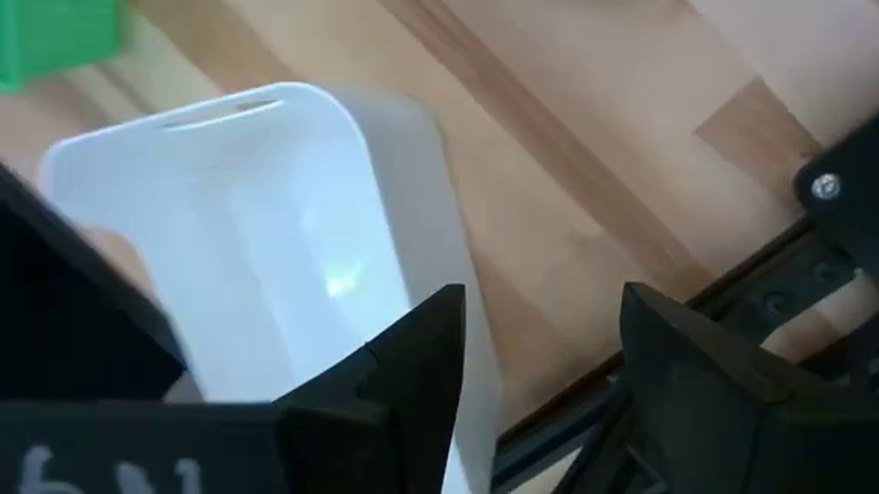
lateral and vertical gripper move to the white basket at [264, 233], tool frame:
left 0.14 m, down 0.05 m
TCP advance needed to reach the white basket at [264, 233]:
0.16 m
